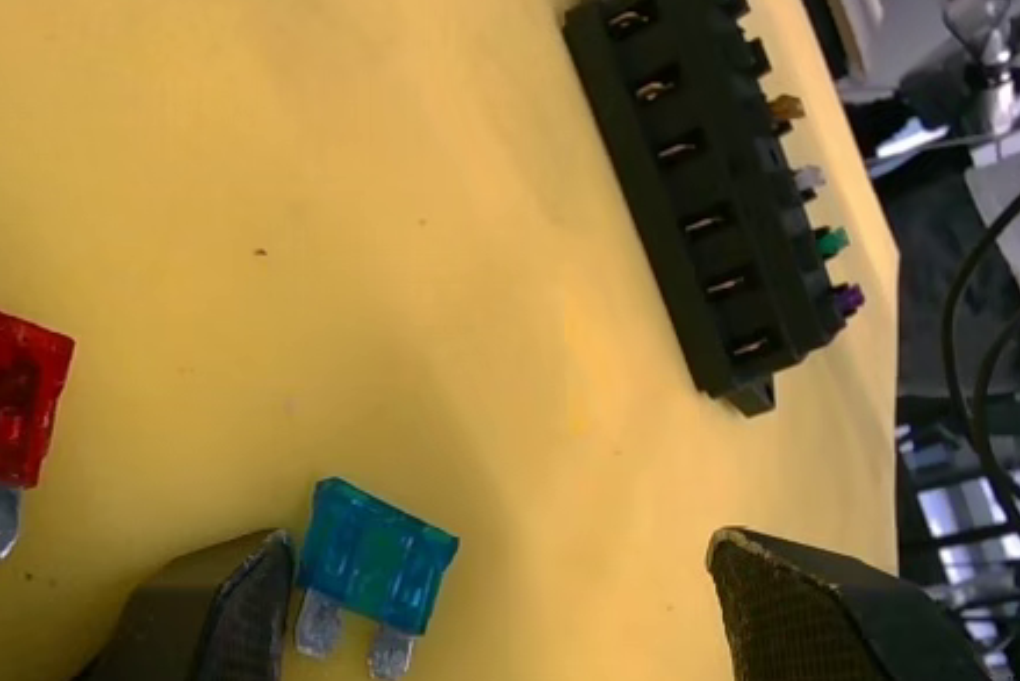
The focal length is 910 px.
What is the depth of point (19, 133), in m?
0.09
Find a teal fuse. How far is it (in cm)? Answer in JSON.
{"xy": [377, 561], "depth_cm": 10.4}
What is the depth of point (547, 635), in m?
0.14
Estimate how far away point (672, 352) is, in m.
0.21
